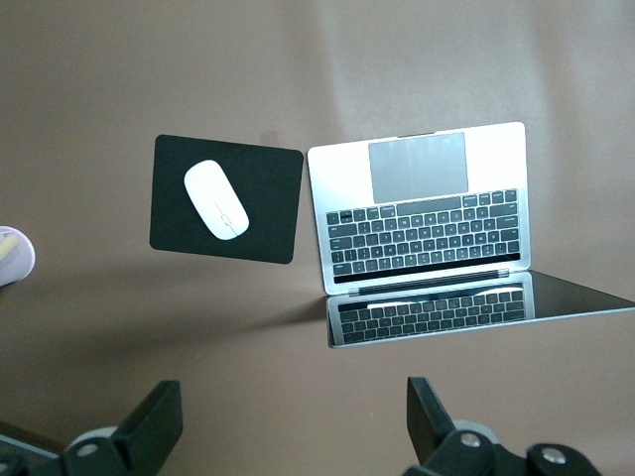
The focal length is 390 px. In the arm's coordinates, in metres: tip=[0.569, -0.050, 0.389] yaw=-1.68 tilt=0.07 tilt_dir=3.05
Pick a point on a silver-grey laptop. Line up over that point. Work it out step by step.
Silver-grey laptop: at (427, 210)
Going straight down, the gripper lands at: (313, 242)
Error right in the picture ~ 0.162 m
Error up in the picture ~ 0.042 m
Picture right, in the arm's axes = (cos(yaw), sin(yaw)) = (cos(-1.68), sin(-1.68)) = (-0.109, -0.994)
Picture up, in the arm's axes = (-sin(yaw), cos(yaw)) = (0.994, -0.109)
Move = error right * picture right + error up * picture up = 0.162 * (-0.109, -0.994) + 0.042 * (0.994, -0.109) = (0.024, -0.166) m
New position = tip + move = (0.569, -0.050) + (0.024, -0.166) = (0.593, -0.216) m
Length of the move = sqrt(0.024**2 + (-0.166)**2) = 0.168 m
Lined up to begin with (within 0.02 m)? 0.168 >= 0.02, so no
